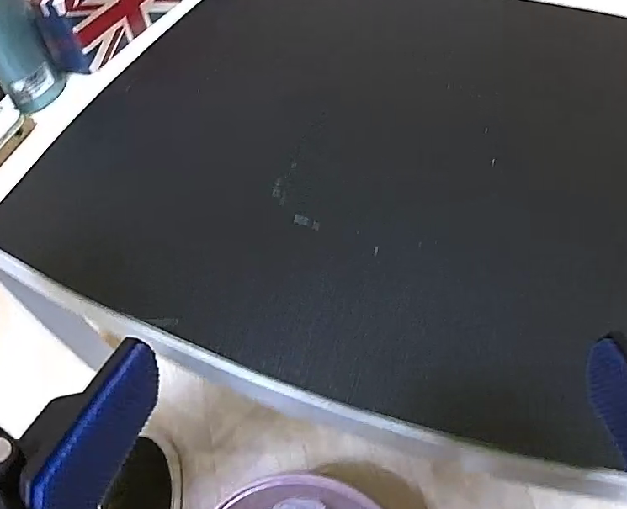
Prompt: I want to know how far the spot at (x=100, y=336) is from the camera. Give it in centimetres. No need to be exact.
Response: 73 centimetres.

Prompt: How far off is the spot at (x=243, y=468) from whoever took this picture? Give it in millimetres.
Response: 689 millimetres.

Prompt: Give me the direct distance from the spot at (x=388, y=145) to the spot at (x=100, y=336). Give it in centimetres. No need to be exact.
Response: 56 centimetres.

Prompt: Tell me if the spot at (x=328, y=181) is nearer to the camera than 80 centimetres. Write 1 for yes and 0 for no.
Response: 1

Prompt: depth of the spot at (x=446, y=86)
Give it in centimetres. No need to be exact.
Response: 39 centimetres.

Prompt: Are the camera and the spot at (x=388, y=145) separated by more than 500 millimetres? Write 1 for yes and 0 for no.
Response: 0

